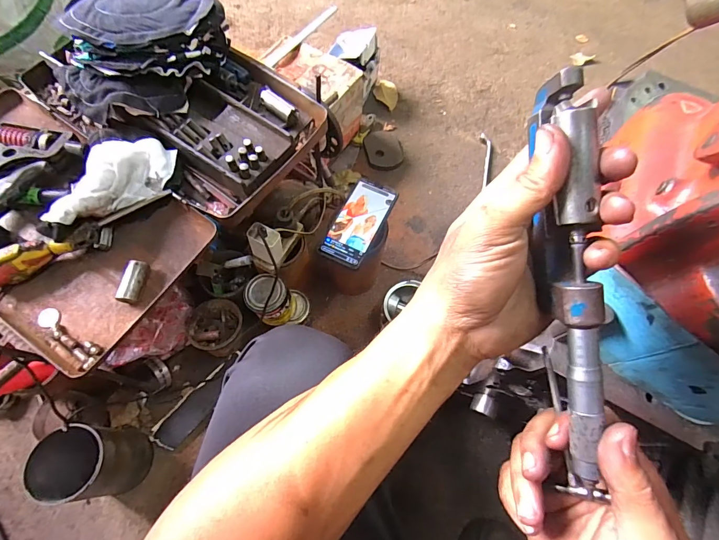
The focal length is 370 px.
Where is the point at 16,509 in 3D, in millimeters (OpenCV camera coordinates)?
(-563, 392, 612)

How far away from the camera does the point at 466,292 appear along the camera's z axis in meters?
0.20

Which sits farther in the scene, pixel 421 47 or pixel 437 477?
pixel 421 47

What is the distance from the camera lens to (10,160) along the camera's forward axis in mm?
423

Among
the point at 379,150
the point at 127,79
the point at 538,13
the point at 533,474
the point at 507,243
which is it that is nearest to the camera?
the point at 507,243

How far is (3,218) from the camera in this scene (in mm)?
418

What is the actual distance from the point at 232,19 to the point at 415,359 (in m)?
1.27

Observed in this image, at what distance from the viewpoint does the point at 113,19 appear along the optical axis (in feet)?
1.40

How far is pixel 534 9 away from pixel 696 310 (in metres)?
1.37

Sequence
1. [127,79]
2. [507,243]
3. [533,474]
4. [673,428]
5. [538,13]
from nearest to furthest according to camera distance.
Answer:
[507,243]
[533,474]
[673,428]
[127,79]
[538,13]

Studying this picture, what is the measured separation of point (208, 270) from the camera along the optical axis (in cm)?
69.6

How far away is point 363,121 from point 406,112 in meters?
0.14

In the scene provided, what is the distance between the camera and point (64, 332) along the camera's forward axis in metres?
0.38

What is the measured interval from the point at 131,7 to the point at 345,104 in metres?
0.45

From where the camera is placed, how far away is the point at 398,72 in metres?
1.07

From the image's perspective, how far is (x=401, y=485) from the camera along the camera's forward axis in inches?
25.75

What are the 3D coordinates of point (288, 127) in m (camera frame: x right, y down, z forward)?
(-0.094, -0.189, 0.495)

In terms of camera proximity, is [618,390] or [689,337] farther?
[618,390]

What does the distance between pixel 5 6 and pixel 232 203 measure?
0.51 meters

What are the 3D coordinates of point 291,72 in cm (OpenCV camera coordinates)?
(-14.7, -42.9, 80.9)

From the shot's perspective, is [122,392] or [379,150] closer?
[122,392]

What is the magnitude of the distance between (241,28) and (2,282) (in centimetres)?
102.1

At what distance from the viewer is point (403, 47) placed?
1.11 metres
